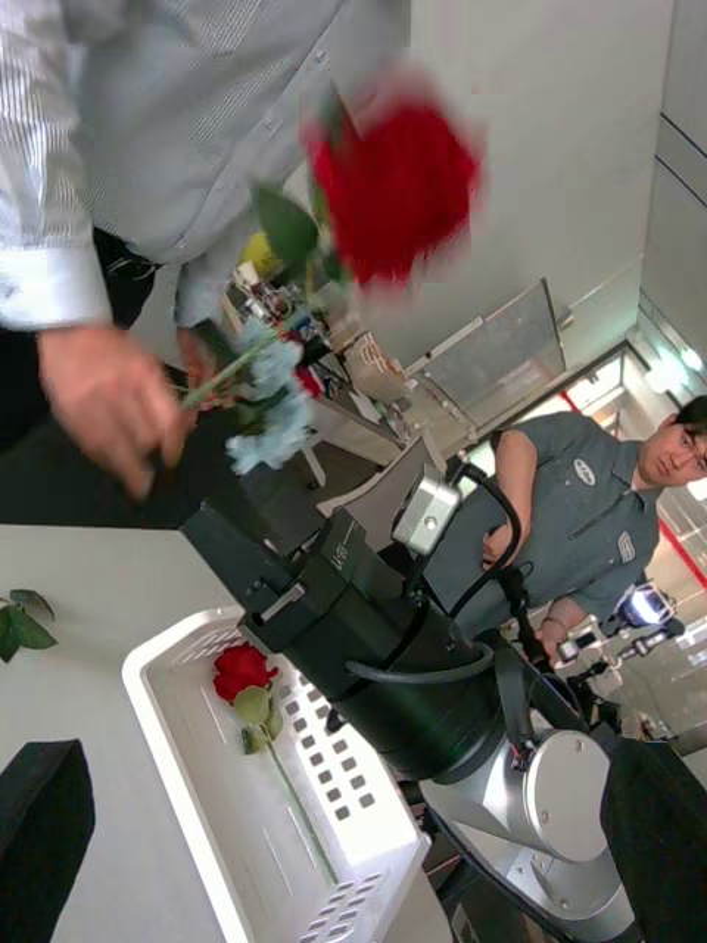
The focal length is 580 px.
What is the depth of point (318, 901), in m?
0.673
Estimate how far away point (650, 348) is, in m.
5.213
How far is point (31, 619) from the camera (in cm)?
54.4
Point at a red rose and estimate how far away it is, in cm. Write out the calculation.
Pixel: (236, 669)
Endpoints: (221, 655), (252, 686)
Size in the image = √((252 - 221)² + (686 - 655)²) = 44 px
Physical size ≈ 5.8 cm
Distance = focal length × physical size / size in the image = 580 × 5.8 / 44 = 76.5 cm
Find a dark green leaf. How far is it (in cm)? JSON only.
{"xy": [30, 634], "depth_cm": 53.6}
